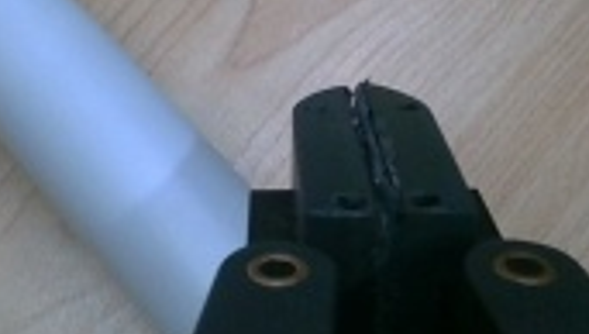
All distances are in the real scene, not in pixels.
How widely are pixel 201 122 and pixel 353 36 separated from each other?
0.034 meters

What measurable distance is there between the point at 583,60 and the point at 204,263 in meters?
0.092

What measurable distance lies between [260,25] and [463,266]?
8.3cm

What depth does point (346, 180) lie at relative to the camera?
0.084 m

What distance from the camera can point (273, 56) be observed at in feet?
0.467

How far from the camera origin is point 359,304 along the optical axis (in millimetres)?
80

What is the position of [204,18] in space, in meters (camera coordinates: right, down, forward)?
(-0.018, -0.029, 0.144)

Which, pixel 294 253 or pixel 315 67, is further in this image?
pixel 315 67

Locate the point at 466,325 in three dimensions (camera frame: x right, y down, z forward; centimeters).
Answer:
(1.7, 1.5, 7.4)

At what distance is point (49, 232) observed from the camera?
0.128 meters

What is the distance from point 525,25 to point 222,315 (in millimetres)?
105

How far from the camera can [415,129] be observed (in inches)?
3.63

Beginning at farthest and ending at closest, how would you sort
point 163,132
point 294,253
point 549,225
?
point 549,225 → point 163,132 → point 294,253

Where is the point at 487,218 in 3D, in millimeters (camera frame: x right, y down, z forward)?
(21, 6, 84)

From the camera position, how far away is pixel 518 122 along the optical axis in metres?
0.141

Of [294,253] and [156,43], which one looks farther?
[156,43]

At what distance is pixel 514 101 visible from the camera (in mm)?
143

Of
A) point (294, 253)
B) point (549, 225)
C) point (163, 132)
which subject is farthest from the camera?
point (549, 225)

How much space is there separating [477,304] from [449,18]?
0.293 feet

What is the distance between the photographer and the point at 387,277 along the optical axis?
7.9 cm

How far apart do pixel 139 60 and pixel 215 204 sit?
53 mm

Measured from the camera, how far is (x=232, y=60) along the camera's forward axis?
0.141 m
